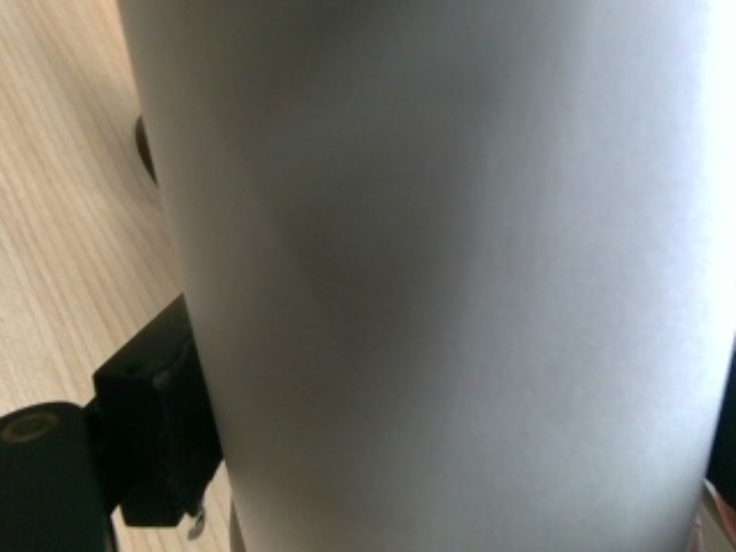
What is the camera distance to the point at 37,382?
169 mm

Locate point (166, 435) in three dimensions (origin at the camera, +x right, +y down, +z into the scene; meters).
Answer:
(-0.026, 0.021, 0.066)

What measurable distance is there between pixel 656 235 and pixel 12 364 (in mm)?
188

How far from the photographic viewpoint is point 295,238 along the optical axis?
0.049 meters

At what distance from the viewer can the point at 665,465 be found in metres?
0.058

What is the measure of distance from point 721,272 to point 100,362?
197 millimetres

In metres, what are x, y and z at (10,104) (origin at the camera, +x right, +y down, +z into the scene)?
(-0.156, -0.075, 0.229)

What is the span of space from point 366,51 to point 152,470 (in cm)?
5.9

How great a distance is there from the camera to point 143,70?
0.053 meters

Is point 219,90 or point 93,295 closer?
point 219,90

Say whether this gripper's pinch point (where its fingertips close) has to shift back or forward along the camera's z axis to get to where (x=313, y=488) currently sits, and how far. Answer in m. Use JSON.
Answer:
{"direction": "back", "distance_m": 0.050}

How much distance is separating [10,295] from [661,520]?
0.200 m

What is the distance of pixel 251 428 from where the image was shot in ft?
0.206

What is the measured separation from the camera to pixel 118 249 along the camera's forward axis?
22.8 centimetres

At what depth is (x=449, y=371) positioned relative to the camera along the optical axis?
51 mm

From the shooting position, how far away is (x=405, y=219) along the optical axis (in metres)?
0.046

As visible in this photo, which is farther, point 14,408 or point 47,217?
point 47,217

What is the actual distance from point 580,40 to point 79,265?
0.214 m

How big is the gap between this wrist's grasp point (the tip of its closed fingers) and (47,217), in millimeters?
177

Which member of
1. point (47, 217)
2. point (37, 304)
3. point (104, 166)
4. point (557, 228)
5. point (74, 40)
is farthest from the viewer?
point (74, 40)

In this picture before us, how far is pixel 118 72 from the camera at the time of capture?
310 millimetres

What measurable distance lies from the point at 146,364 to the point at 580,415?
2.11 inches

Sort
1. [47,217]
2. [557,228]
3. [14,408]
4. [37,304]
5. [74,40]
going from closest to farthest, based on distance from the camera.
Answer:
[557,228], [14,408], [37,304], [47,217], [74,40]

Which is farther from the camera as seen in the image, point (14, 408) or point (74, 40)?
point (74, 40)

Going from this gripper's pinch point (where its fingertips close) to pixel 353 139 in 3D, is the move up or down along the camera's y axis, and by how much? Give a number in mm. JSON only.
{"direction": "up", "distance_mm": 18}

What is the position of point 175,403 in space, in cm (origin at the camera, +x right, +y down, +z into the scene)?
(-2.5, 1.7, 6.7)

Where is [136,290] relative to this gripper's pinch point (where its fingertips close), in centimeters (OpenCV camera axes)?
(-11.6, 0.0, 11.2)
